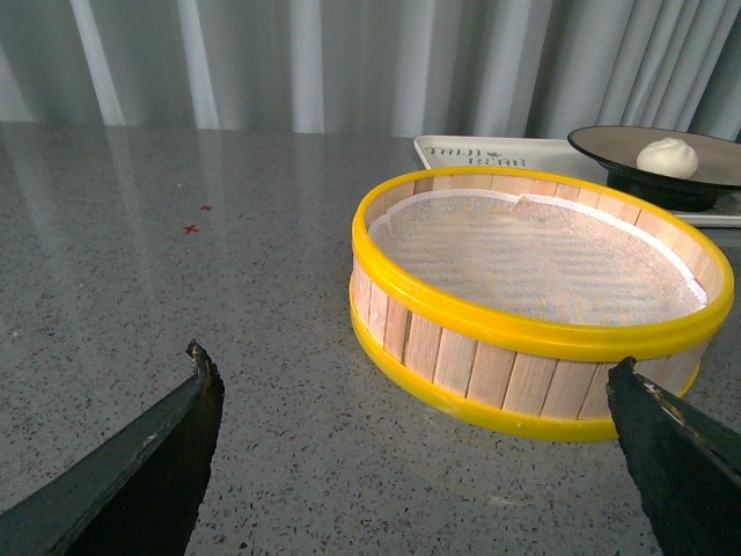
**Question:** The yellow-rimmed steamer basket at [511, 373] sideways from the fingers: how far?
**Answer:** Should be 5.5 cm to the right.

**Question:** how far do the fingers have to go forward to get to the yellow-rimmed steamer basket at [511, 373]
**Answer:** Still 8.4 cm.

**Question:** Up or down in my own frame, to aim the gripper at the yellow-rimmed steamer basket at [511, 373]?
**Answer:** It's down.

